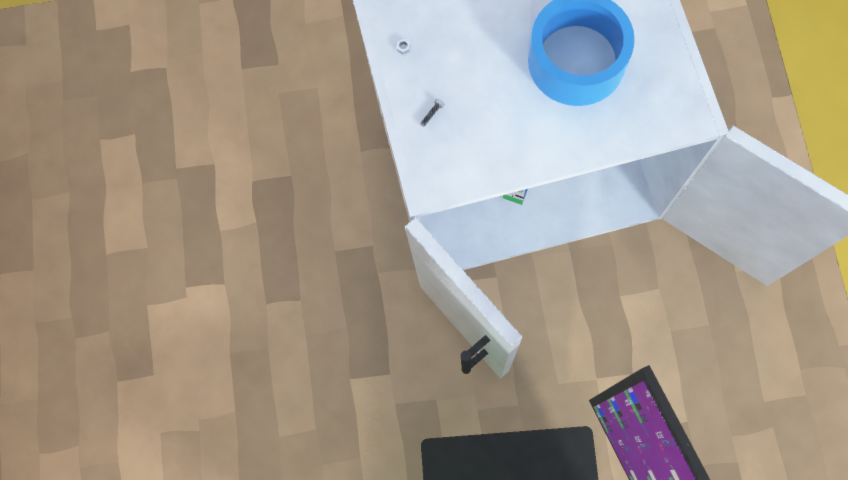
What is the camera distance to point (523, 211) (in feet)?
3.750

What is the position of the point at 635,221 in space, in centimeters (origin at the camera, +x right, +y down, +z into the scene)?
(26.8, -2.3, 113.2)

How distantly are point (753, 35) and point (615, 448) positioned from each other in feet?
1.977

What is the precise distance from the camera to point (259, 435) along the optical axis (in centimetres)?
109.7

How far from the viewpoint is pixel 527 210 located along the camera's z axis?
114.3cm

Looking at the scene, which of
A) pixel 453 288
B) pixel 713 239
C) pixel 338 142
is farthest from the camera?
pixel 338 142

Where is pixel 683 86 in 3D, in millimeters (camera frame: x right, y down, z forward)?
(253, -150, 871)

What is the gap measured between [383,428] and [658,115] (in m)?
0.501

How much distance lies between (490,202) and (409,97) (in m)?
0.298

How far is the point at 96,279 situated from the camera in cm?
115.8

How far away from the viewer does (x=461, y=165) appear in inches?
33.94

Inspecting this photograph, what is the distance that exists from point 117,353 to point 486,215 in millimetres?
500

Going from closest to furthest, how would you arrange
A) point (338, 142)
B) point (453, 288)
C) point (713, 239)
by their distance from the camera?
point (453, 288) → point (713, 239) → point (338, 142)

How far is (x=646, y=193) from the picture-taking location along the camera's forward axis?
1.141 meters

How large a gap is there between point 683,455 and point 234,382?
0.616 m

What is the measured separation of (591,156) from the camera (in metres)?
0.858

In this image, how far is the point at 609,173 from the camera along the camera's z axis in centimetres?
115.0

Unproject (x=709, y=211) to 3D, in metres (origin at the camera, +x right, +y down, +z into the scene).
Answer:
(0.329, -0.033, 1.028)

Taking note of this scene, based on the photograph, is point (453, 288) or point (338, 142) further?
point (338, 142)

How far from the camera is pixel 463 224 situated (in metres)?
1.142

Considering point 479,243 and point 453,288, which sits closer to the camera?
point 453,288

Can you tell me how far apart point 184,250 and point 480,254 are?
0.384 metres

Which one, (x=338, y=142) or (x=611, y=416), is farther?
(x=338, y=142)
